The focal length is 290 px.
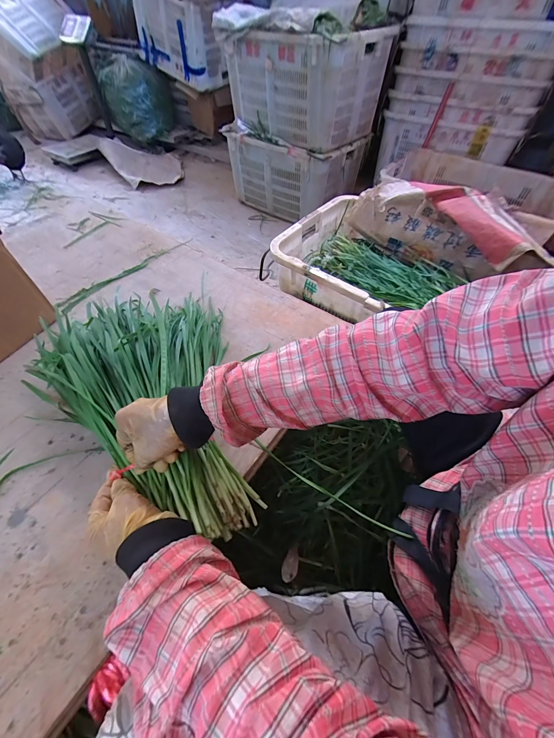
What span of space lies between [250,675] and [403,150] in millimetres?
1927

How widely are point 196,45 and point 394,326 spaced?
2.34 metres

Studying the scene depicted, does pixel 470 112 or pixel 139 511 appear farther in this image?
pixel 470 112

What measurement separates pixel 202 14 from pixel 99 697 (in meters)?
2.50

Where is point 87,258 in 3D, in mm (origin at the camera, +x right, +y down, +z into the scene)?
(-462, -268, 711)

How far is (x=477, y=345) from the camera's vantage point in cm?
22.7

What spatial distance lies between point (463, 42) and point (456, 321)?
167.0cm

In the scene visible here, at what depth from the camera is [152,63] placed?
1.90 meters

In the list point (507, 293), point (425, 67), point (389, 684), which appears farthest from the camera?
point (425, 67)

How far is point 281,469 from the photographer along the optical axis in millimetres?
607

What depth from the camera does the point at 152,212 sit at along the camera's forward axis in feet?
5.18

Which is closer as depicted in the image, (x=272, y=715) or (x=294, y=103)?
(x=272, y=715)

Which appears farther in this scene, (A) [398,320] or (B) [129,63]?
(B) [129,63]

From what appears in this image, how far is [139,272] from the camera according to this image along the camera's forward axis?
0.68 meters

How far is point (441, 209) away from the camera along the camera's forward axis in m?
0.87

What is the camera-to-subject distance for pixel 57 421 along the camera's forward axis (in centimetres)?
46.0

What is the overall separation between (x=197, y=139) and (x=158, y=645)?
102.20 inches

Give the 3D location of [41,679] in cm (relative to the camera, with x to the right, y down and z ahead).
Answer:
(-23.6, 31.2, 29.3)

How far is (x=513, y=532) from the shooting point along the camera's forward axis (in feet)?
0.53

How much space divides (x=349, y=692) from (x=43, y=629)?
0.33 metres

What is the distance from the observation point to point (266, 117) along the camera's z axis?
49.66 inches

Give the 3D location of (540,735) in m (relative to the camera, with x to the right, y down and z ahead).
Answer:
(0.131, 0.183, 0.146)

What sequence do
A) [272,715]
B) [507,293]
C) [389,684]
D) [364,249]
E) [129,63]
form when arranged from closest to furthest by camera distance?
[272,715] < [507,293] < [389,684] < [364,249] < [129,63]
